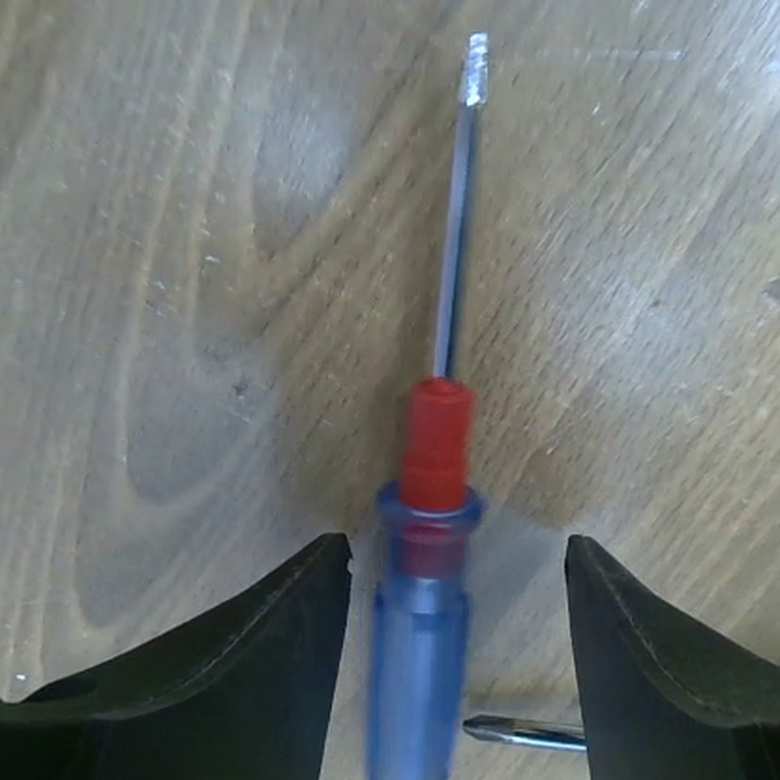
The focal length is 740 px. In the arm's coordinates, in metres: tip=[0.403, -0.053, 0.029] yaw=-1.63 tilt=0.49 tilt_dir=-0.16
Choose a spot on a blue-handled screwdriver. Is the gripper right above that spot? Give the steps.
Blue-handled screwdriver: pixel (430, 507)
Spot straight below the gripper: (455, 551)
Offset right in the picture ≈ -0.005 m
Offset up in the picture ≈ 0.010 m
Picture right, in the arm's axes = (cos(yaw), sin(yaw)) = (cos(-1.63), sin(-1.63)) = (-0.059, -0.998)
Picture up, in the arm's axes = (-sin(yaw), cos(yaw)) = (0.998, -0.059)
Move = offset right × picture right + offset up × picture up = -0.005 × (-0.059, -0.998) + 0.010 × (0.998, -0.059) = (0.010, 0.004) m
New position = tip + move = (0.403, -0.053) + (0.010, 0.004) = (0.413, -0.049) m
Distance to move = √(0.010² + 0.004²) = 0.011 m
Lined up (within 0.02 m)? 0.011 < 0.02, so yes
